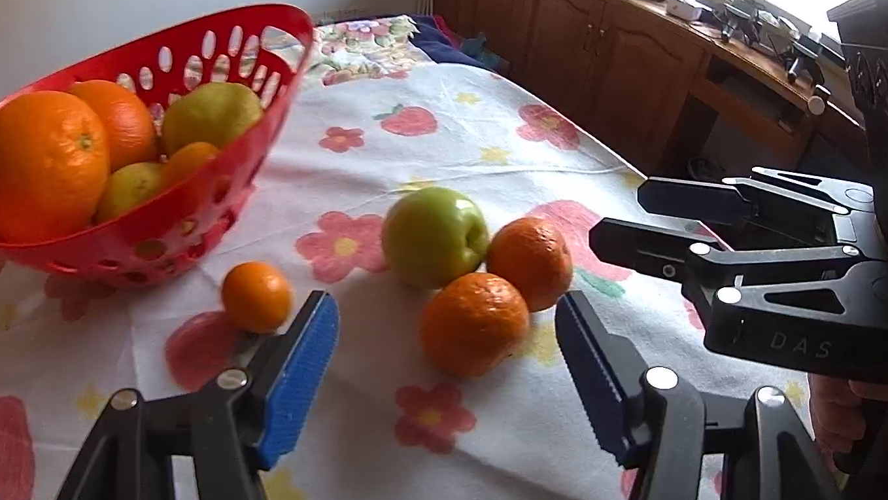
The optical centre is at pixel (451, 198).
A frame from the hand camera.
Operator: Hey, could you tell me where the tangerine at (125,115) sits relative to the gripper camera? Give me x, y, z in mm, with the axes defined as x right, y down, z forward.
Robot: -198, -47, 183
